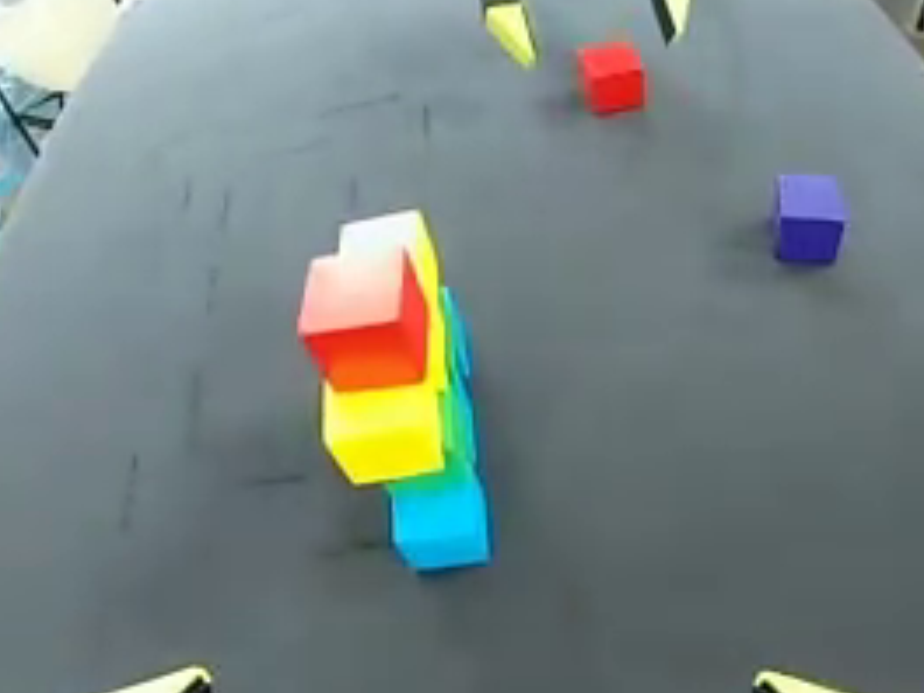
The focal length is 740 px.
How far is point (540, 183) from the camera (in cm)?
38.4
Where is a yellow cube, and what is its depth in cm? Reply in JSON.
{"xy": [386, 432], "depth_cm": 21.5}
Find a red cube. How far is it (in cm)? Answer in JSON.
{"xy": [362, 327], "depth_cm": 19.9}
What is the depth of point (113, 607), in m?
0.300
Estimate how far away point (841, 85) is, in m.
0.392
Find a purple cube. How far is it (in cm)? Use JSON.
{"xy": [806, 208], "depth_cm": 30.5}
